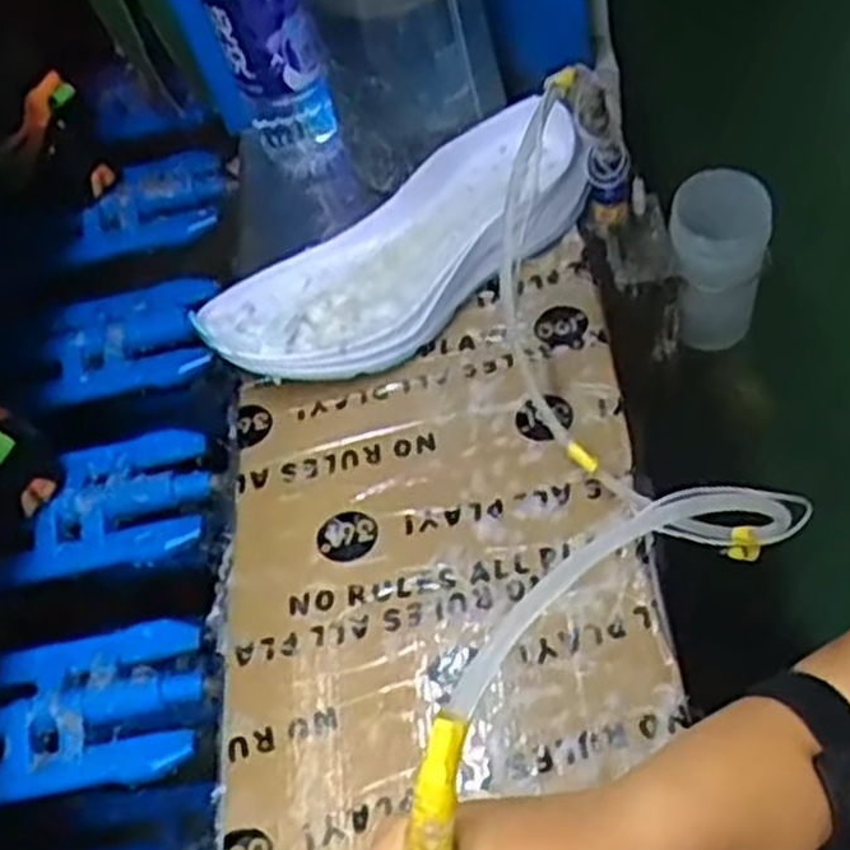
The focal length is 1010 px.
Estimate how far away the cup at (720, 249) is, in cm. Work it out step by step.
Edge pixels: (720, 167), (720, 350)
Actual size ≈ 14.6 cm
Apparent size = 350 - 167 = 183 px
Depth = focal length · actual size / apparent size = 1010 · 14.6 / 183 = 80.6 cm
